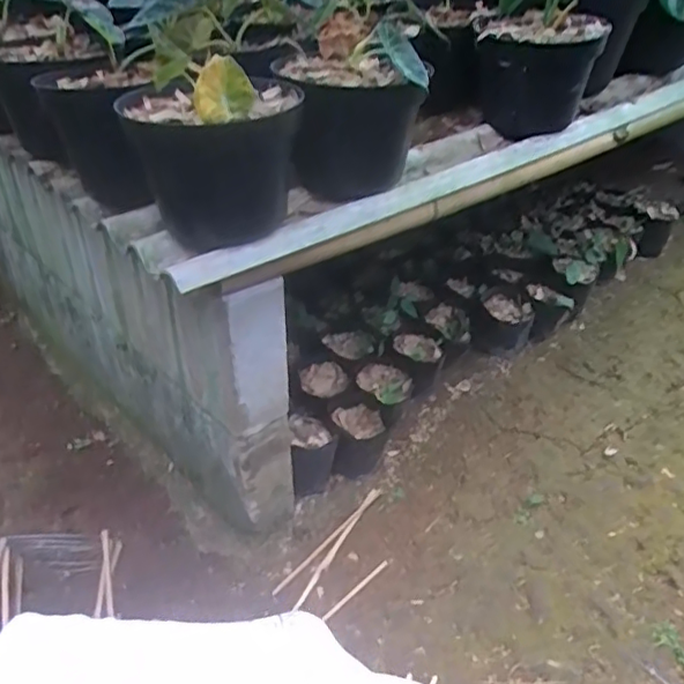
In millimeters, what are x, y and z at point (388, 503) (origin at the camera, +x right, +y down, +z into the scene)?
(68, 233, 933)

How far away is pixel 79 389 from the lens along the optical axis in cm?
111.4

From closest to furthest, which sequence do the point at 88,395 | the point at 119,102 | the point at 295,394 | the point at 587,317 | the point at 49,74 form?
the point at 119,102 → the point at 49,74 → the point at 295,394 → the point at 88,395 → the point at 587,317

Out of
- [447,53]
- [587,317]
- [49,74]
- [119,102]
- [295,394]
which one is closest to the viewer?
[119,102]

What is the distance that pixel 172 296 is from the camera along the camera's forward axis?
722mm

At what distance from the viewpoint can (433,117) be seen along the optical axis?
90.0 centimetres

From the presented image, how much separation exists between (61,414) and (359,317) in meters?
0.536

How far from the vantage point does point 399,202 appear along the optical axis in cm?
71.5

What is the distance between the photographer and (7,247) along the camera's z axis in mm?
1178

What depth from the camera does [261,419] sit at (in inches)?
30.25

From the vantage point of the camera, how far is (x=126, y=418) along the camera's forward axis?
3.484 ft

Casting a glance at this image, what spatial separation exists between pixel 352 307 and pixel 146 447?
1.336 ft

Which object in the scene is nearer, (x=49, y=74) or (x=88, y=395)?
(x=49, y=74)

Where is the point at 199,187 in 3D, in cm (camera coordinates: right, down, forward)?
(-14.0, -15.1, 63.2)

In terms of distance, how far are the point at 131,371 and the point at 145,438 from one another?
12.4 centimetres

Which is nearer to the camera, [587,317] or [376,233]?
[376,233]

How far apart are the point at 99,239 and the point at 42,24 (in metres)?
0.399

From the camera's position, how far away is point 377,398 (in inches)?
38.49

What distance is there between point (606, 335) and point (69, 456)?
3.133 ft

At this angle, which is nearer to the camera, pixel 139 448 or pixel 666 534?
pixel 666 534

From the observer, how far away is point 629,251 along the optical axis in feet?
4.162

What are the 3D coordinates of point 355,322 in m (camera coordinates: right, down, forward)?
(0.022, -0.032, 1.083)

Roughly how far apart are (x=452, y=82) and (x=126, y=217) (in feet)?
1.603
